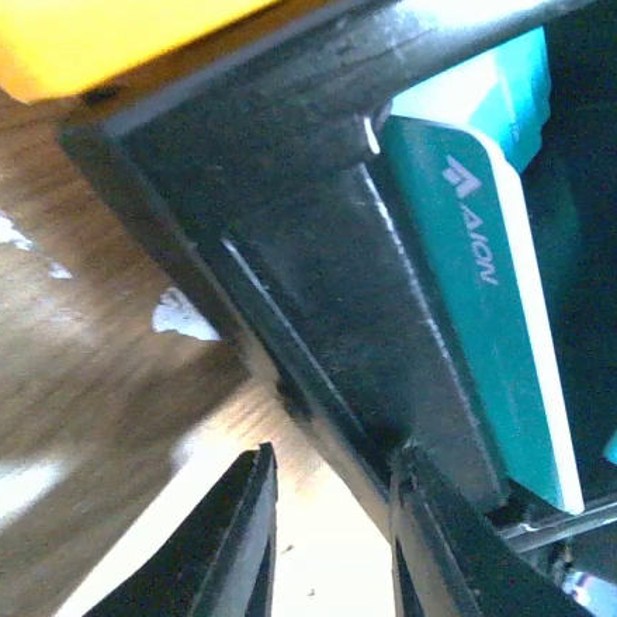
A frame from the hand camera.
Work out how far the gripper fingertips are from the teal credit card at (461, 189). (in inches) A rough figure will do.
2 inches

